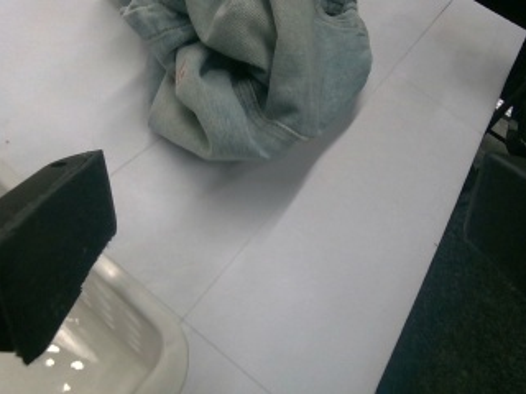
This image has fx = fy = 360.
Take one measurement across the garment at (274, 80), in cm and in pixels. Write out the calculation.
Actual span ≈ 15.3 cm
Opposite edges: (161, 80), (367, 80)
Span in pixels = 367 − 161 = 206 px
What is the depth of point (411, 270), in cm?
24.2
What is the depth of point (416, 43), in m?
0.393
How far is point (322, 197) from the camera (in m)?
0.253
